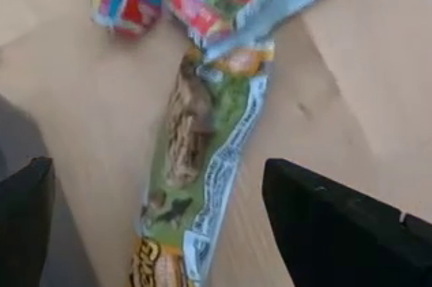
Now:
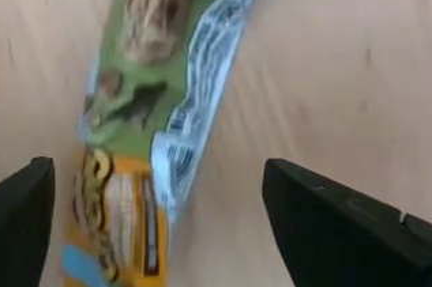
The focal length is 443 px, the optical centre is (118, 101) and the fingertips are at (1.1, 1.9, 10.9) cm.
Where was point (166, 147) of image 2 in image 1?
[192, 239]
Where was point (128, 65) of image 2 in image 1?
[169, 188]
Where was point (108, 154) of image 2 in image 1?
[157, 243]
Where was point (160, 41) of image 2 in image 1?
[187, 173]
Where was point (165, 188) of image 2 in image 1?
[193, 266]
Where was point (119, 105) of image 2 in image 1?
[163, 212]
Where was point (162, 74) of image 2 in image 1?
[189, 193]
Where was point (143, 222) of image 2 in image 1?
out of view
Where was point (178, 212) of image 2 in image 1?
[201, 283]
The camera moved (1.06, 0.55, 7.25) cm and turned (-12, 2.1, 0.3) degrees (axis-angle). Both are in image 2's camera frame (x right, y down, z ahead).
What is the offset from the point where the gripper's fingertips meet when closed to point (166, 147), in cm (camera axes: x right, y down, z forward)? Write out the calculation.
Same point in image 1: (192, 239)
Lens distortion: small
Without the rotation = (192, 239) rotated by (12, -2.1, -0.3) degrees = (173, 141)
Parallax in x = 173 − 166 = 7 px, too small to triangulate
Estimated depth ≈ 10.7 cm
Right of the camera = (x − centre x) × depth ÷ focal length = (166 − 118) × 10.7 ÷ 443 = 1.2 cm
Down from the camera = (y − centre y) × depth ÷ focal length = (147 − 101) × 10.7 ÷ 443 = 1.1 cm
From the fingertips = (right, down, depth) − fingertips = (1.2, 1.1, 10.7) − (1.1, 1.9, 10.9) = (0.1, -0.8, -0.2) cm
If I closed now, would that point be between the fingertips? yes
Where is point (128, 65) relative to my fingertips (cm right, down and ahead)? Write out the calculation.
Same point in image 1: (169, 188)
Lens distortion: small
Without the rotation = (169, 188) rotated by (12, -2.1, -0.3) degrees = (152, 94)
Parallax in y = 94 − 65 = 29 px
Pixels from centre = 94 − 101 = -7 px
Depth = (focal length × move down − pixels from centre × move ahead) ÷ parallax = (443 × 0.55 − (-7) × 7.25) ÷ 29 = (243.65 − (-50.75)) ÷ 29 = 294.4 ÷ 29 = 10.2 cm
Right of the camera = (x − centre x) × depth ÷ focal length = (128 − 118) × 10.2 ÷ 443 = 0.2 cm
Down from the camera = (y − centre y) × depth ÷ focal length = (65 − 101) × 10.2 ÷ 443 = -0.8 cm
From the fingertips = (right, down, depth) − fingertips = (0.2, -0.8, 10.2) − (1.1, 1.9, 10.9) = (-0.9, -2.7, -0.7) cm
If I closed now, would that point be between the fingertips? no
